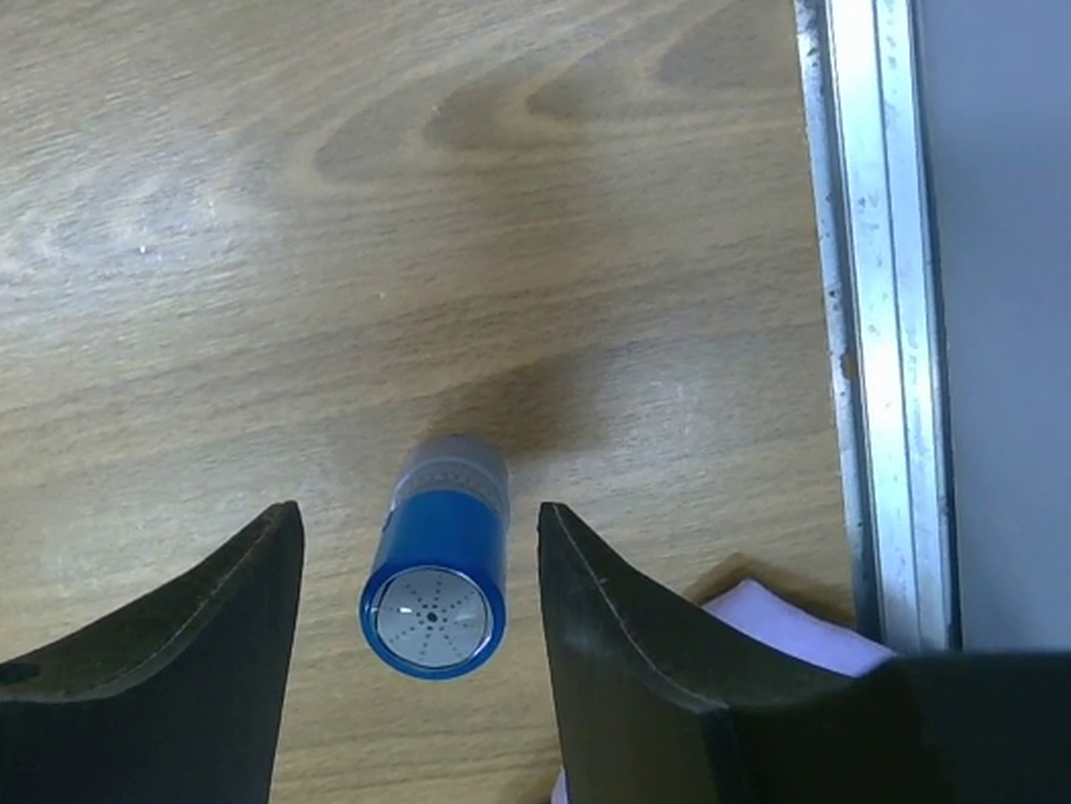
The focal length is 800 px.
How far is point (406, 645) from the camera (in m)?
0.150
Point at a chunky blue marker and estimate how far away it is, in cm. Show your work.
Pixel: (433, 615)
Edge pixels: (377, 555), (504, 560)
Apparent size = √((504 − 377)² + (560 − 555)²) = 127 px
Real size ≈ 2.4 cm
Depth = focal length × real size / apparent size = 800 × 2.4 / 127 = 15.1 cm
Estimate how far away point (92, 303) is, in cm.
19.6
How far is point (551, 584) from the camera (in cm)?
12.9
